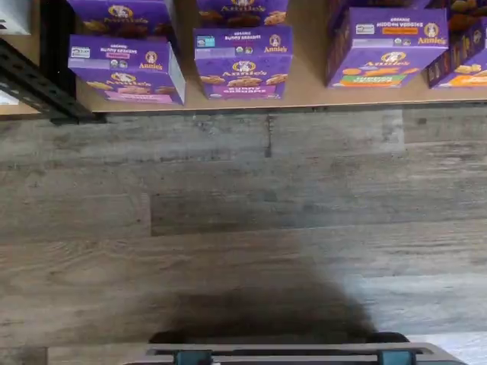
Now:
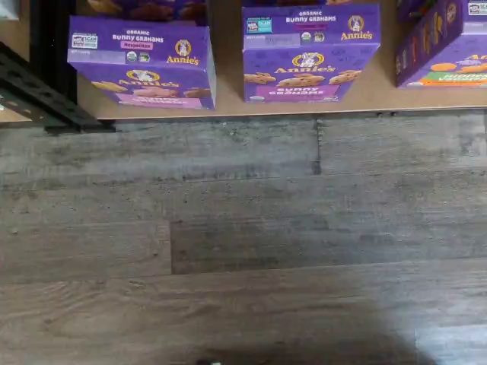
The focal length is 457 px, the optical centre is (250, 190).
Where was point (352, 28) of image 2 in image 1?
[272, 44]
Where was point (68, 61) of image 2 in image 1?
[69, 66]
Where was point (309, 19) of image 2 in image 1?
[241, 37]
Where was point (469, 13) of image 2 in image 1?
[357, 32]
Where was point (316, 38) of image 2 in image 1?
[247, 51]
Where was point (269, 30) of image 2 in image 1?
[213, 45]
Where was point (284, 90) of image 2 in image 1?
[235, 89]
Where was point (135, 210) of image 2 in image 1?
[122, 185]
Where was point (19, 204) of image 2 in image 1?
[29, 180]
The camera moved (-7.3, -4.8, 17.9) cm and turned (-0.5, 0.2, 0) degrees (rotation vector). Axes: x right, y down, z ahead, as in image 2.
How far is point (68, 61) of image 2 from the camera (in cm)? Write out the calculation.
Same point in image 1: (69, 66)
Lens distortion: small
With the camera's turn undone = (69, 66) rotated by (0.5, -0.2, 0) degrees = (67, 62)
Parallax in x = 67 - 68 = -1 px, too small to triangulate
Depth ~ 45.4 cm
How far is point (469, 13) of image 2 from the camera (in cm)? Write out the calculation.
Same point in image 1: (357, 32)
Lens distortion: small
With the camera's turn undone = (357, 32) rotated by (0.5, -0.2, 0) degrees = (356, 28)
Parallax in x = 356 - 469 = -113 px
Pixels from centre = 356 - 250 = 106 px
Depth = (focal length * move right - pixels from centre * move ahead) / parallax = (457 * (-7.3) - 106 * 17.9) / (-113) = (-3336.1 - 1897.4) / (-113) = -5233.5 / (-113) = 46.3 cm
